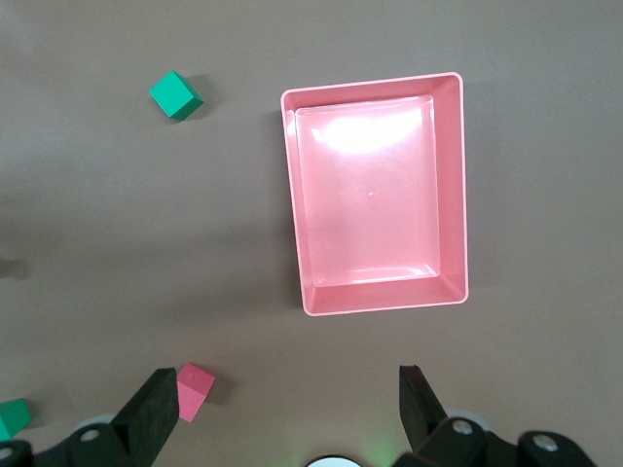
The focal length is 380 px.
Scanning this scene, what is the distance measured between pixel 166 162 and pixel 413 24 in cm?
44.6

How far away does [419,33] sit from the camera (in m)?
0.571

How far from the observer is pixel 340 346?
0.676m

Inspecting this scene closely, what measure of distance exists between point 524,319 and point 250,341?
1.591 feet

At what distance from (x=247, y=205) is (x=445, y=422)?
1.821ft

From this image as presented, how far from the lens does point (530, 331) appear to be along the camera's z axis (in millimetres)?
658

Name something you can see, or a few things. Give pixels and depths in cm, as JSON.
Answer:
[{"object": "pink bin", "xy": [379, 302], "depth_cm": 57.9}, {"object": "red cube", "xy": [194, 391], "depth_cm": 63.8}]

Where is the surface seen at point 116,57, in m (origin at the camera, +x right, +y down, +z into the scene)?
(-0.314, -0.282, 0.593)

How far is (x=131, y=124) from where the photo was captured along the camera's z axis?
61.3 centimetres

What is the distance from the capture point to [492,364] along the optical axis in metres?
0.673

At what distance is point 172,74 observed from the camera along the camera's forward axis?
0.550m

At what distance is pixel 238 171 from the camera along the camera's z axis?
62.2 centimetres

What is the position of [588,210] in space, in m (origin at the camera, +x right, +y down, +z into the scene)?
(0.452, -0.040, 0.614)

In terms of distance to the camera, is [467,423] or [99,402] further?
[99,402]

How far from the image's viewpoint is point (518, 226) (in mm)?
623

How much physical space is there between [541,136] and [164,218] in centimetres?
63.2

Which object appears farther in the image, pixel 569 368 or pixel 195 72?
pixel 569 368

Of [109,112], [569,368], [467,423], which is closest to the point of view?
[467,423]
